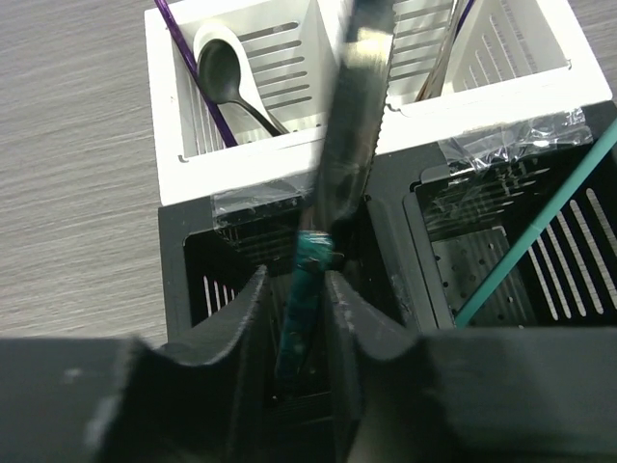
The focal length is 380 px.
How far does the teal stick near [527, 238] sit from the spot at pixel [189, 218] in millimeters?
144 mm
In this picture, how far from the camera is the spot at pixel [73, 137] in millimeters?
329 mm
Say the depth of the black knife near [352, 126]. Give it in millimeters.
114 mm
